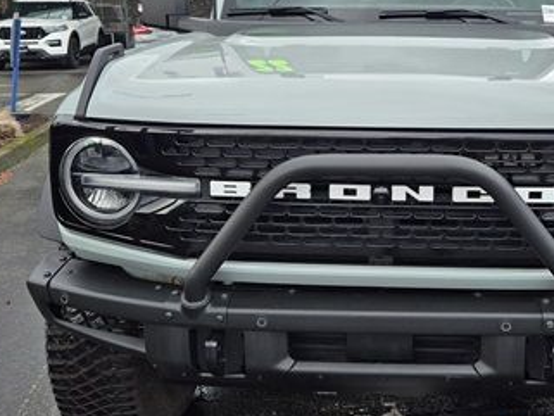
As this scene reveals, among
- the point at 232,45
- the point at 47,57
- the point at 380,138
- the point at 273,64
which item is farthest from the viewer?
the point at 47,57

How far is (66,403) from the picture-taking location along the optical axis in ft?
8.15

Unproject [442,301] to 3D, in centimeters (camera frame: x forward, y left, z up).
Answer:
(184, -43, -24)

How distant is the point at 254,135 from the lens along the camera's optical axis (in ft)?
6.06

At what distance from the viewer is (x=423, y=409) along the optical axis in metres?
2.89

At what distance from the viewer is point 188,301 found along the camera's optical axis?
6.08ft

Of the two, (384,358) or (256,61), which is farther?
(256,61)

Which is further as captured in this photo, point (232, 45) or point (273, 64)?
point (232, 45)

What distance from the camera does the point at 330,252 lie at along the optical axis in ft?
6.19

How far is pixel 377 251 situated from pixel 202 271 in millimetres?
444

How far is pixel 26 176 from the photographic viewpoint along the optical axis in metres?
7.10

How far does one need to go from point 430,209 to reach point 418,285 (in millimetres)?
198

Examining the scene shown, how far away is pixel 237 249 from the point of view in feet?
6.34

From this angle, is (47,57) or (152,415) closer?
(152,415)

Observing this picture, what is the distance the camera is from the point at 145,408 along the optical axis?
2.51 metres

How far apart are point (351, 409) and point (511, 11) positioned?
185cm

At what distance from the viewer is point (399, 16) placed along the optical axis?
3.06m

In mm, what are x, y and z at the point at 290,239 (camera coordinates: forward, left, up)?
(1902, -38, -80)

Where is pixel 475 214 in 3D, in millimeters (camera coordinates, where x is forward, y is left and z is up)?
(1813, -509, -18)

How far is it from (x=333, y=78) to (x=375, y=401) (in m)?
1.53

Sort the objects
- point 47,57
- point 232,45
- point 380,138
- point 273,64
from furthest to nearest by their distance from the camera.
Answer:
1. point 47,57
2. point 232,45
3. point 273,64
4. point 380,138

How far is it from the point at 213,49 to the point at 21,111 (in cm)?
851

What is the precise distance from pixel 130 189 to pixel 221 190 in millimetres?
253
